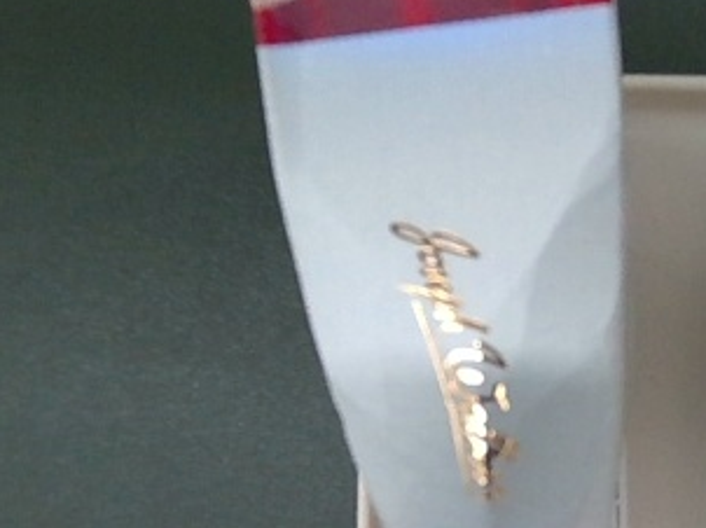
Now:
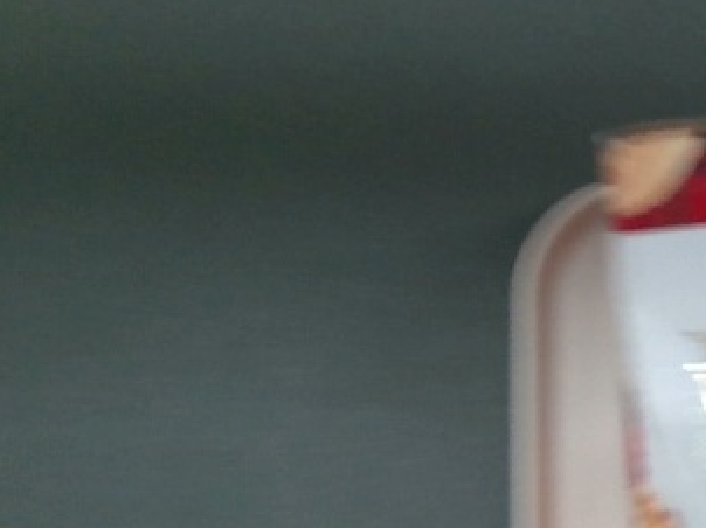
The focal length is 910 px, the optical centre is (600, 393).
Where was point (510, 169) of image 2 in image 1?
hidden
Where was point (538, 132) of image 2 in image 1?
hidden
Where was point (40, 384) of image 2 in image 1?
out of view
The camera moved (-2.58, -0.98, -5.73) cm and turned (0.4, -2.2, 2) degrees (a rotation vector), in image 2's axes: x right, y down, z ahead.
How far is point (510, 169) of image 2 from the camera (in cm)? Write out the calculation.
In image 1: hidden, so can't triangulate
Depth ≈ 27.1 cm
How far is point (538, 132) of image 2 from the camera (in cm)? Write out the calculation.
In image 1: hidden, so can't triangulate
Depth ≈ 27.0 cm
